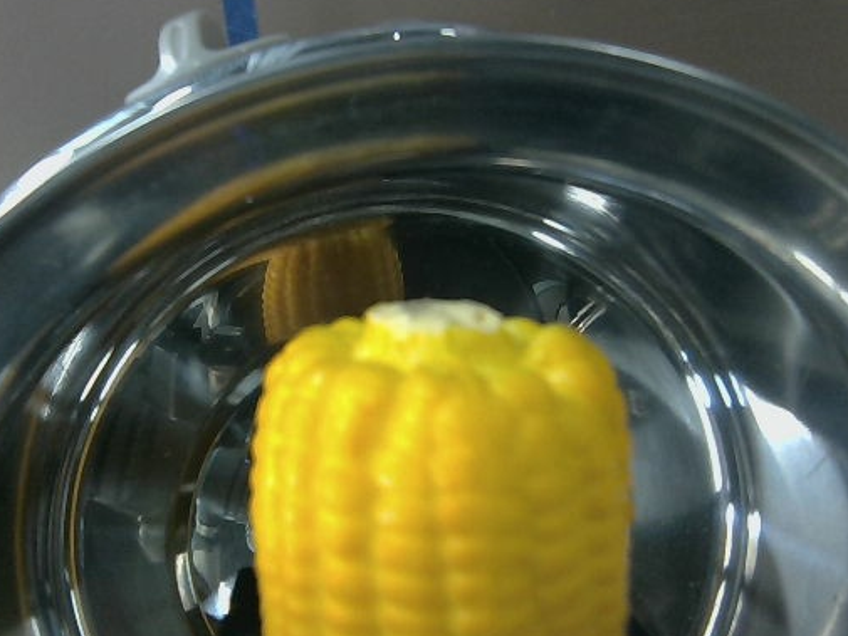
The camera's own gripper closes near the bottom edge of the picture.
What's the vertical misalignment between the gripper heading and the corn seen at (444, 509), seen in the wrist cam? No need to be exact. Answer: That's 4 centimetres up, gripper frame.
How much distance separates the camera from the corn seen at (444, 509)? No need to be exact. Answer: Close to 10 centimetres.
